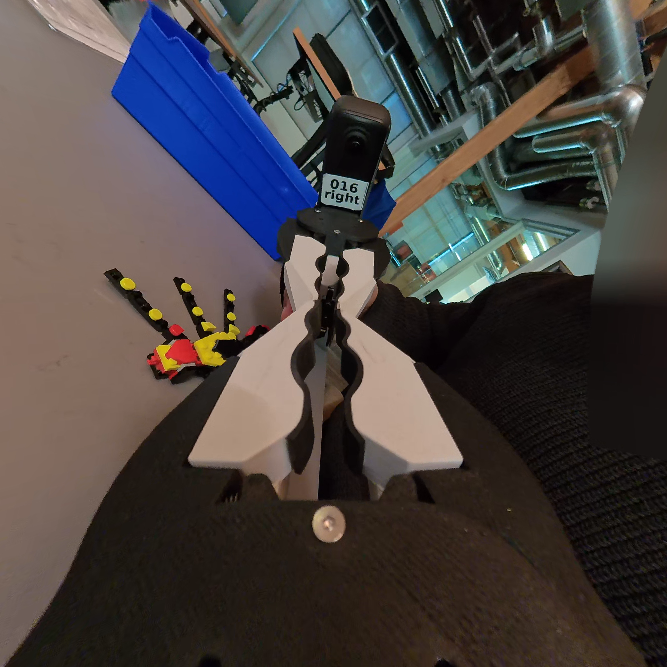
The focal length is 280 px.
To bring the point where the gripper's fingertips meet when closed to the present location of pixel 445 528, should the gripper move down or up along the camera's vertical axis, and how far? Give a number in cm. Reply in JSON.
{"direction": "down", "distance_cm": 4.9}

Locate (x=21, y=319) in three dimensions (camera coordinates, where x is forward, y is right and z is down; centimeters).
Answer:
(13.3, -14.8, -0.7)

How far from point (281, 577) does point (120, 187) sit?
31.8 cm

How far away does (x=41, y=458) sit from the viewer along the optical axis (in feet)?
0.368

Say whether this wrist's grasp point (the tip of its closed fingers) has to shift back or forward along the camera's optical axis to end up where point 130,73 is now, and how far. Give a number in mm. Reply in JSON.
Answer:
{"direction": "forward", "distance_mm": 160}

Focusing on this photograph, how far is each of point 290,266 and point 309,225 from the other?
0.193 ft

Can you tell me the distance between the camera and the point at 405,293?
4.658 meters

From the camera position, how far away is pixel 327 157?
224 mm

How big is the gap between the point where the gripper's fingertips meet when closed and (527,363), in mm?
199

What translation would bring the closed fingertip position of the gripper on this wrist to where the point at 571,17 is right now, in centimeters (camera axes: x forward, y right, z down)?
(194.9, 179.1, -235.6)

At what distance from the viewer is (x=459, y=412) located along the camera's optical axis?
0.252ft

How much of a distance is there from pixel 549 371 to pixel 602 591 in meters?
0.140

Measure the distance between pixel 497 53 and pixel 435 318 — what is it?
4259mm

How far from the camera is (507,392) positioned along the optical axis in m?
0.237

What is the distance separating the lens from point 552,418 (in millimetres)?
201

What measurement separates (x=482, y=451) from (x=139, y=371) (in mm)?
180

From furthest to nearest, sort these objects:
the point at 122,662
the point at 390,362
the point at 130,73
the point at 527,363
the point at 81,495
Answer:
the point at 130,73 → the point at 527,363 → the point at 81,495 → the point at 390,362 → the point at 122,662

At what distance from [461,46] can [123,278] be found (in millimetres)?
4867

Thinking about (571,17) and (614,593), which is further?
(571,17)

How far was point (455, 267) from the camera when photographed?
12.745 ft

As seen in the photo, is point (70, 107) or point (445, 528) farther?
point (70, 107)

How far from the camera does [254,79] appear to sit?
3.778 m

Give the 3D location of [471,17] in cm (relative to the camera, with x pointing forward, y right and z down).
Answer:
(313.5, 154.3, -354.4)

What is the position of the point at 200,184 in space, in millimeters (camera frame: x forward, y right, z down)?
(387, -183, -205)

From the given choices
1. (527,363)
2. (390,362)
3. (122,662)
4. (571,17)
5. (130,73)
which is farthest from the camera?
(571,17)

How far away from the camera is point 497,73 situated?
3.009 metres

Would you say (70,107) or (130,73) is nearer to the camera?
(70,107)
